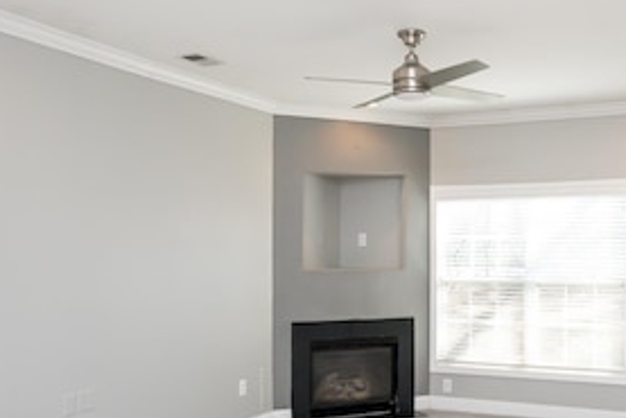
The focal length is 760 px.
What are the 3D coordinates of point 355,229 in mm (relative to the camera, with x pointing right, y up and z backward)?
(416, -193, -6994)

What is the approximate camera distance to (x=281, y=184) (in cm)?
634

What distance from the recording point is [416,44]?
4.20 meters

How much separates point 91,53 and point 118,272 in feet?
4.31

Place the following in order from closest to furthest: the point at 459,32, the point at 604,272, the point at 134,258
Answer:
the point at 459,32
the point at 134,258
the point at 604,272

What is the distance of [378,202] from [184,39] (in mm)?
2828

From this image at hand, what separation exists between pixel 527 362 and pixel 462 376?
1.99 feet

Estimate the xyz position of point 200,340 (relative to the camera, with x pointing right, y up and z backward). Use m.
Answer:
(-0.77, -0.94, -5.52)

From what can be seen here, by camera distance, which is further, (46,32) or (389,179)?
(389,179)

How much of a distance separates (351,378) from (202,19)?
3.44m

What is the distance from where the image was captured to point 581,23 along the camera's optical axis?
152 inches

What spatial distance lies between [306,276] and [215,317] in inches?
37.0

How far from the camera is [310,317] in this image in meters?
6.30

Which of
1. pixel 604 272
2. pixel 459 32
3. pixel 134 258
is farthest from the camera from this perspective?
pixel 604 272

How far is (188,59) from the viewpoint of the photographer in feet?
16.6

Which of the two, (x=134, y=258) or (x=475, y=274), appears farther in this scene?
(x=475, y=274)

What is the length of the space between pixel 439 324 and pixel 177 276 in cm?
245

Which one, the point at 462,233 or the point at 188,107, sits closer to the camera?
the point at 188,107

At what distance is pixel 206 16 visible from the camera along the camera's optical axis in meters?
4.14

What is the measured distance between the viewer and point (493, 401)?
631cm

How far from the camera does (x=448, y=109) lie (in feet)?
20.6

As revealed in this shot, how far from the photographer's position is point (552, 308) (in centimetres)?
614

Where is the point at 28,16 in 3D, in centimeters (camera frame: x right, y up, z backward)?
(-144, 98, -430)
